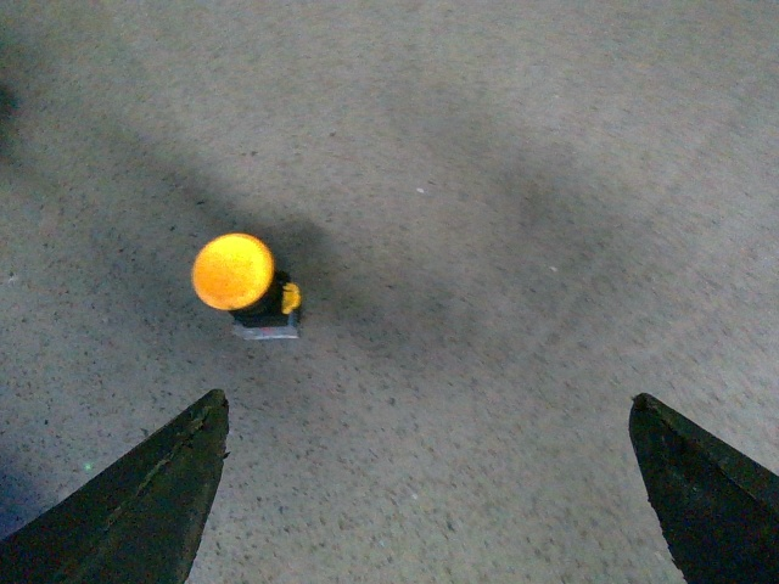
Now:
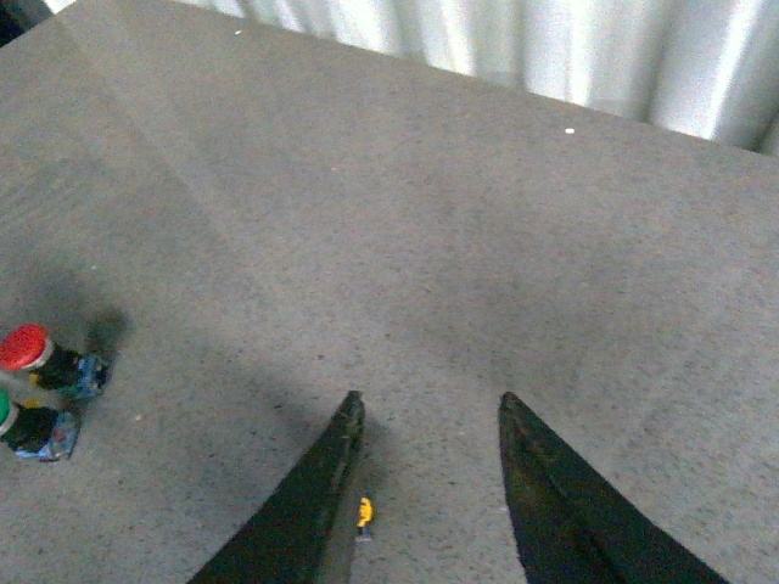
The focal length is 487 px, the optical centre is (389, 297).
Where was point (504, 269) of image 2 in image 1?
[470, 77]
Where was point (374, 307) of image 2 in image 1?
[319, 105]
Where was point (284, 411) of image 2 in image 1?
[208, 208]
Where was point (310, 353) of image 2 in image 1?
[242, 149]
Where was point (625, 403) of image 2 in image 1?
[581, 219]
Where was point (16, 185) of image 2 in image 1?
out of view
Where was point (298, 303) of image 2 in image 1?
[231, 95]
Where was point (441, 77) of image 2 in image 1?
out of view
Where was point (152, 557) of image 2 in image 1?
[50, 349]
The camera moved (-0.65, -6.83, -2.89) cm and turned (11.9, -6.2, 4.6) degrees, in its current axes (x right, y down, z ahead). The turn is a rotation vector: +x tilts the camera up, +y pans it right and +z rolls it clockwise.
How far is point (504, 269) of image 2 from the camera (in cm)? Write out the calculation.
In image 1: (470, 77)
Lens distortion: small
Corrected for the turn = (470, 77) rotated by (-11.9, 6.2, -4.6) degrees = (505, 179)
Parallax in y = 179 - 269 = -90 px
Pixels from centre = 179 - 297 = -118 px
Depth = (focal length * move down - pixels from centre * move ahead) / parallax = (487 * (-6.83) - (-118) * (-2.89)) / (-90) = (-3326.21 - 341.02) / (-90) = -3667.23 / (-90) = 40.7 cm
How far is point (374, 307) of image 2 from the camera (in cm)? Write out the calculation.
In image 1: (319, 105)
Lens distortion: small
Corrected for the turn = (319, 105) rotated by (-11.9, 6.2, -4.6) degrees = (364, 219)
Parallax in y = 219 - 307 = -88 px
Pixels from centre = 219 - 297 = -78 px
Depth = (focal length * move down - pixels from centre * move ahead) / parallax = (487 * (-6.83) - (-78) * (-2.89)) / (-88) = (-3326.21 - 225.42) / (-88) = -3551.63 / (-88) = 40.4 cm
